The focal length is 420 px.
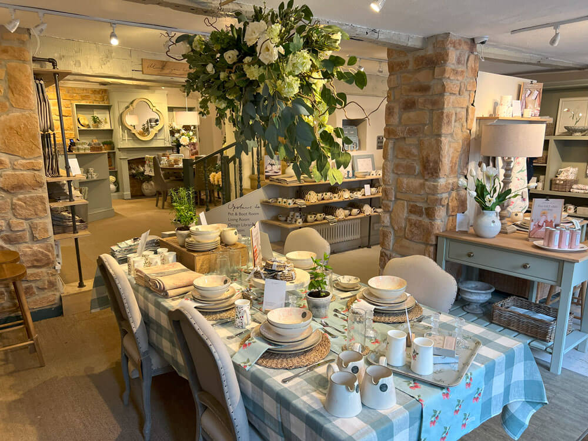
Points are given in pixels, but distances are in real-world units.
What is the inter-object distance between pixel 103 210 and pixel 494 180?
6.77 meters

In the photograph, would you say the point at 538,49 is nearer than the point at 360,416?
No

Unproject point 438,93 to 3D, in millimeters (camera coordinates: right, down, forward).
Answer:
(1087, -959, 3125)

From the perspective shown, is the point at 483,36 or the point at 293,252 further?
the point at 483,36

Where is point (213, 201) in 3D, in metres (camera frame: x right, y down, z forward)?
(-1.67, -0.38, 8.62)

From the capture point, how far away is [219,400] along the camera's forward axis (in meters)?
1.45

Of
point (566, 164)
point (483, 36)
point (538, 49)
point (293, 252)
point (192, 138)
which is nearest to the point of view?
point (293, 252)

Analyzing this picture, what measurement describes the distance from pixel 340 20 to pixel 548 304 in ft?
9.21

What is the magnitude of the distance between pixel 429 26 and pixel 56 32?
2918mm

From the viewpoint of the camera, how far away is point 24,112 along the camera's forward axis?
317 centimetres

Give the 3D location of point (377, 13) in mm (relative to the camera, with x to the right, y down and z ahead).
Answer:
(513, -1270, 2543)

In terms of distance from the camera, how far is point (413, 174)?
3.36 meters

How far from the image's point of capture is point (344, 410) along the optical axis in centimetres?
117

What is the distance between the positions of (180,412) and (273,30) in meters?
2.07

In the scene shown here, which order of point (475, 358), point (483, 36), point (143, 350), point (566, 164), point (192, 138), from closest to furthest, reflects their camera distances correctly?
point (475, 358)
point (143, 350)
point (483, 36)
point (566, 164)
point (192, 138)

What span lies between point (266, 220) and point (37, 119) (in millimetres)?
2578

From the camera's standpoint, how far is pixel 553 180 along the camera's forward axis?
5164mm

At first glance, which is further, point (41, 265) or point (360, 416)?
point (41, 265)

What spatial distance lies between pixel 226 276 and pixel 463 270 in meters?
2.33

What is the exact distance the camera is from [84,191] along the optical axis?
6352mm

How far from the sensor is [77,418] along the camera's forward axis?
2.31 metres

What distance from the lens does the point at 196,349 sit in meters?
1.47

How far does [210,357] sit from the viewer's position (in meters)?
1.37
